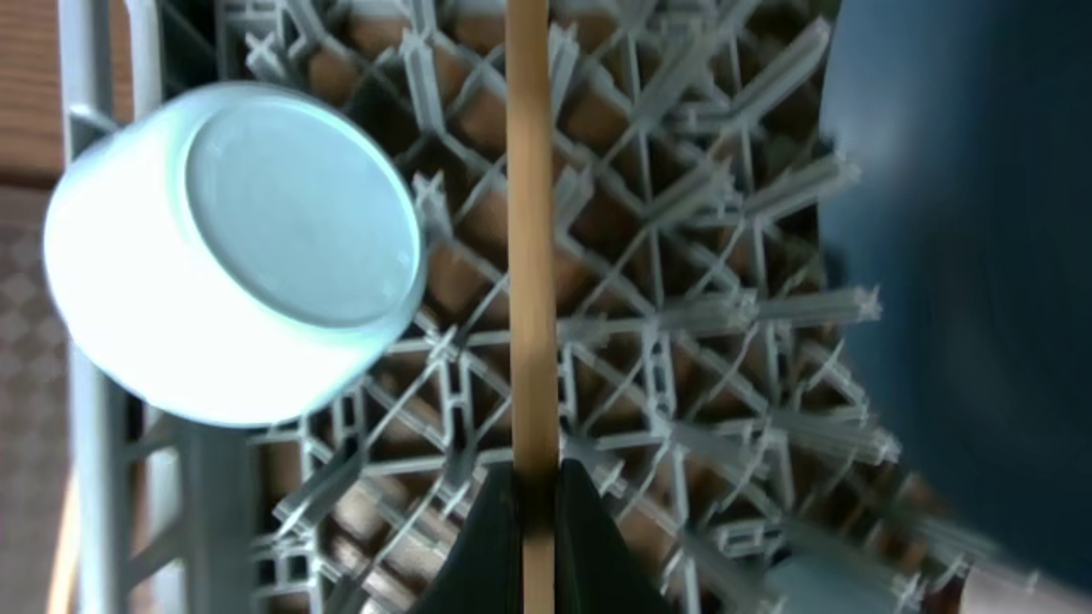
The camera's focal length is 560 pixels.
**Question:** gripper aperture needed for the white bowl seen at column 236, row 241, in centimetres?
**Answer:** I'd put it at 11.1 cm.

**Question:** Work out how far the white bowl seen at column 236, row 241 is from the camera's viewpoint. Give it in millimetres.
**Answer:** About 155 mm from the camera.

